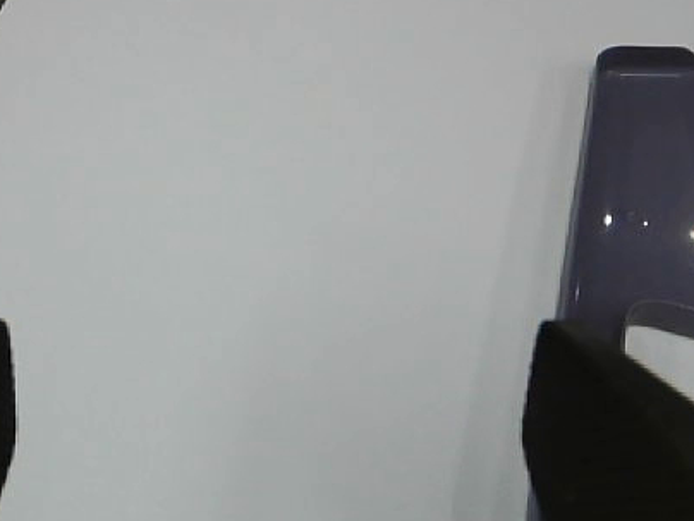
The remaining forward travel before the fingers are even with the dustpan is 31 cm.
The left-right offset of the dustpan with respect to the end effector is 21 cm to the right.
